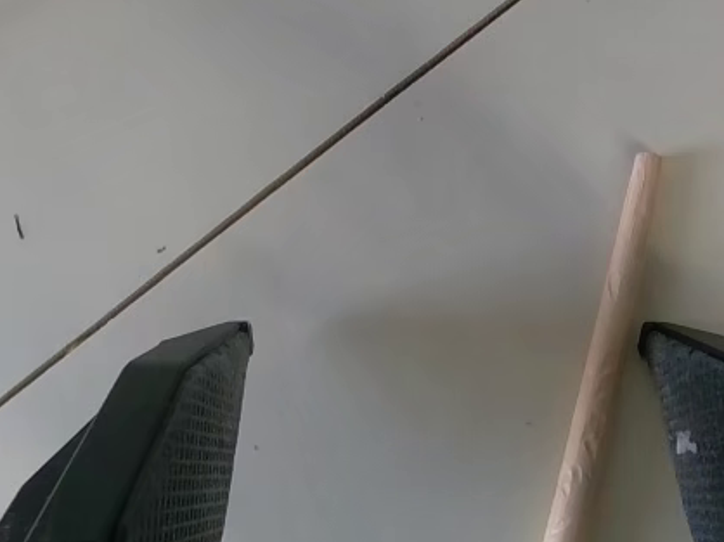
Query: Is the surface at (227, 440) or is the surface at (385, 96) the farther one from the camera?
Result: the surface at (385, 96)
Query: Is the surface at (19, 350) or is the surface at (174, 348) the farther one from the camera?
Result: the surface at (19, 350)
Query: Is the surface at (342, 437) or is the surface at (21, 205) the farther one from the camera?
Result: the surface at (21, 205)
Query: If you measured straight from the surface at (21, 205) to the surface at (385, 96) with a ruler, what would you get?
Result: about 7.3 cm
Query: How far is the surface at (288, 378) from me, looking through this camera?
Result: about 11.3 cm
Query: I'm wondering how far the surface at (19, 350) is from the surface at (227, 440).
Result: about 5.9 cm
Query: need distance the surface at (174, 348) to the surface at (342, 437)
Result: about 3.4 cm
